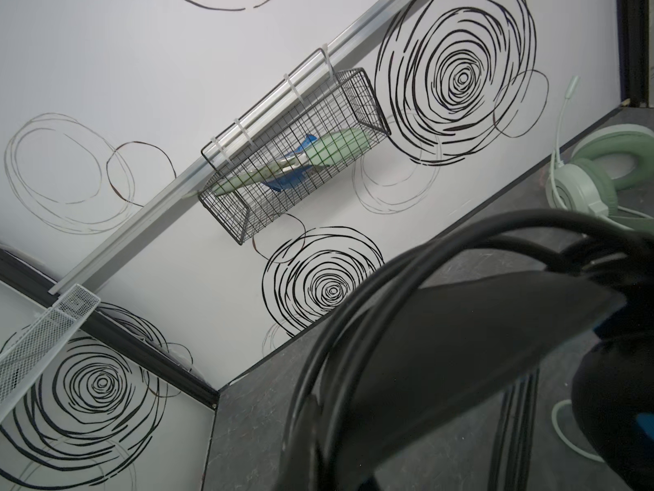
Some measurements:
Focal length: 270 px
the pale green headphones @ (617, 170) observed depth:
43.5 cm.
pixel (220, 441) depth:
59.7 cm.
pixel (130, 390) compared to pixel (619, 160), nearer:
Pixel (619, 160).
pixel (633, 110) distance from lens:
55.2 cm.
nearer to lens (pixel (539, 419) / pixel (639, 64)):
Pixel (539, 419).
